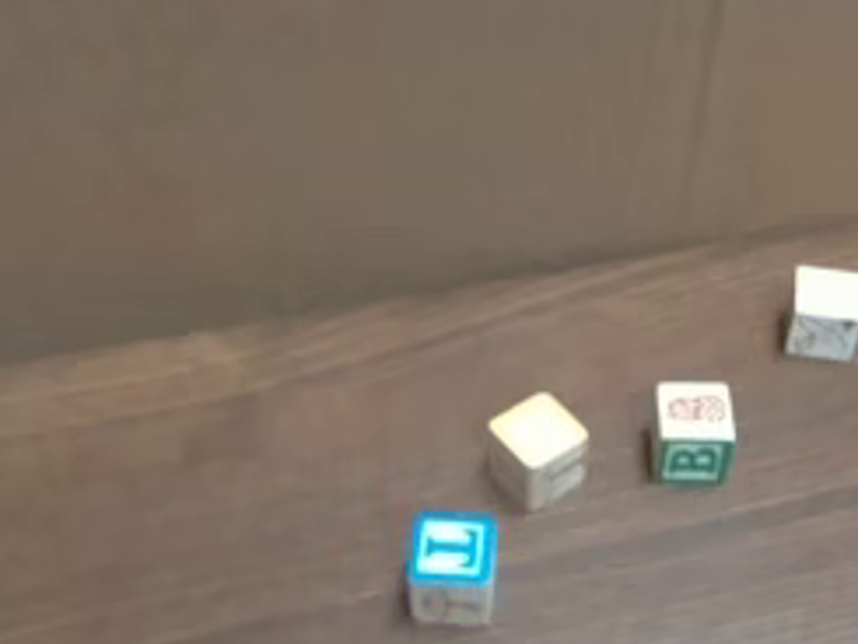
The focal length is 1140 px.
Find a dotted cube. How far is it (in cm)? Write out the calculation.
Pixel: (450, 544)
Edges: (451, 512), (451, 624)
Size in the image = 624 - 512 = 112 px
Real size ≈ 4.2 cm
Depth = focal length · real size / size in the image = 1140 · 4.2 / 112 = 42.8 cm
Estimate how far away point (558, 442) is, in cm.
45.5
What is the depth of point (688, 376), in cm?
52.2
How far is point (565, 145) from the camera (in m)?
0.528
